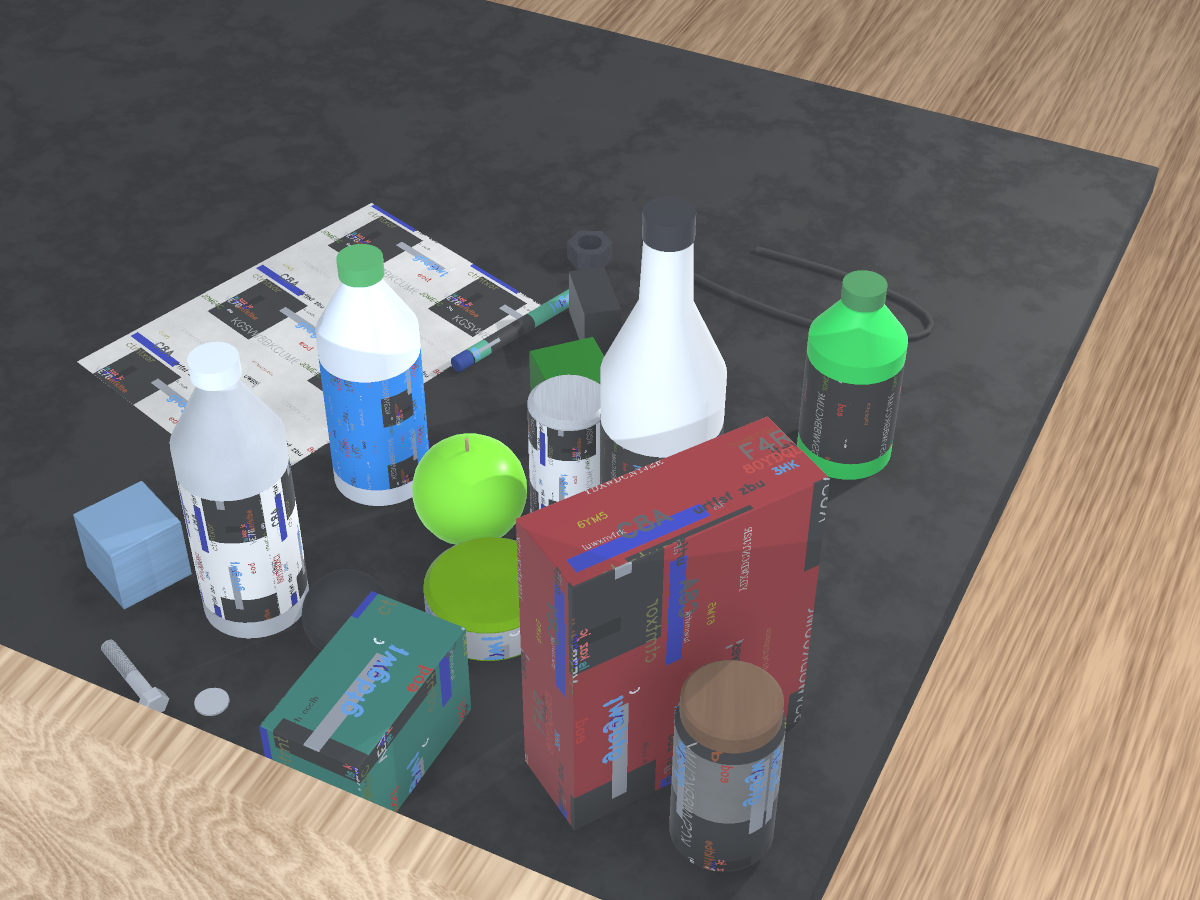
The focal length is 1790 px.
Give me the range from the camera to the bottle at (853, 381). 4.0 ft.
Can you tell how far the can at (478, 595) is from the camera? 3.8 ft.
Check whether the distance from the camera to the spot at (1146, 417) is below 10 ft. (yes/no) Yes.
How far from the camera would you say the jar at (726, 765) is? 3.1 ft.
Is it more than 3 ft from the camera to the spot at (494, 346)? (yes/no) Yes.
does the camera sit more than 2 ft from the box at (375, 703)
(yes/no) Yes.
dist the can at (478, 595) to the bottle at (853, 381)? 1.0 ft.
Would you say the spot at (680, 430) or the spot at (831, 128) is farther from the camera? The spot at (831, 128).
